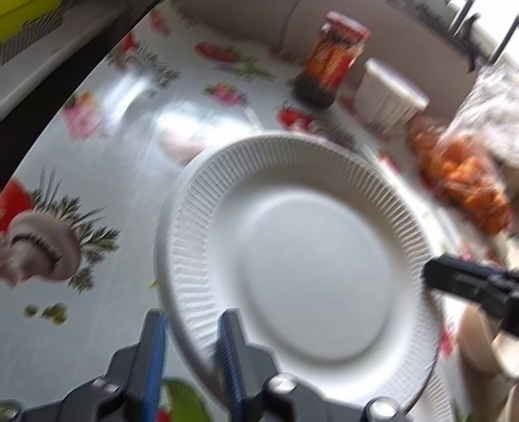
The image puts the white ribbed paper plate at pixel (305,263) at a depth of 6.8 inches.
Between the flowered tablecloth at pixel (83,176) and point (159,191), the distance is 2.4 inches.
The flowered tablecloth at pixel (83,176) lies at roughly 8.9 inches from the camera.
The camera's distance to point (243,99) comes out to 15.6 inches.
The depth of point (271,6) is 21.4 inches.
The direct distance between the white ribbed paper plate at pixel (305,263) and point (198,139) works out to 7.2 inches.
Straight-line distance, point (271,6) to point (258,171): 20.1 inches.
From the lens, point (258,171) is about 7.3 inches away.
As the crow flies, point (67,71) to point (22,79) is 4.3 inches.
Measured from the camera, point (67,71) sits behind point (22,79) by 3.9 inches.
